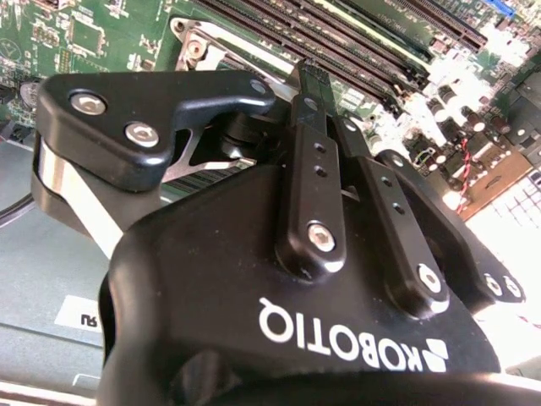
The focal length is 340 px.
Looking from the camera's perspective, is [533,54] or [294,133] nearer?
[294,133]

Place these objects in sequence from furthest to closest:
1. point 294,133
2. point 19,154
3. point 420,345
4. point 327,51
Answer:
point 19,154, point 327,51, point 294,133, point 420,345

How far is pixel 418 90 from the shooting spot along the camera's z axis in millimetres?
186

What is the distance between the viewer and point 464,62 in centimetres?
18.8

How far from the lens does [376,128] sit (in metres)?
0.218

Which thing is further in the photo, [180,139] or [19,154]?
[19,154]

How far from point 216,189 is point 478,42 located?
0.174 meters

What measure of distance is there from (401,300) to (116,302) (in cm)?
5.3

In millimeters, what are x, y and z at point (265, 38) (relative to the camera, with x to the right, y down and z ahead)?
(-3, -88, 180)

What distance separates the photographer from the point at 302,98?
4.61 inches

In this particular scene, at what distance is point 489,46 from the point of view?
0.599ft

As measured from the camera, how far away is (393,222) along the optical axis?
0.079m

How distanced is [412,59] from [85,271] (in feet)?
0.722

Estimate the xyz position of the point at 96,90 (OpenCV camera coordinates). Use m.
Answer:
(-0.040, -0.026, 0.078)

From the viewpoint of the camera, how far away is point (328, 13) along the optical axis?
0.564 ft

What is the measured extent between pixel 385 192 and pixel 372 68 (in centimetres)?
12.6

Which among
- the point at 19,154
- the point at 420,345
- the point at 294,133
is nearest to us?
the point at 420,345

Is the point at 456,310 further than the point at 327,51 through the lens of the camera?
No

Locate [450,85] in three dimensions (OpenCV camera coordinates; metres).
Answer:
(0.107, -0.069, 0.197)

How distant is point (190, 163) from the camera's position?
0.370 feet

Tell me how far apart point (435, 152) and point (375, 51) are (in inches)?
3.17

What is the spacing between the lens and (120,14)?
0.177 m
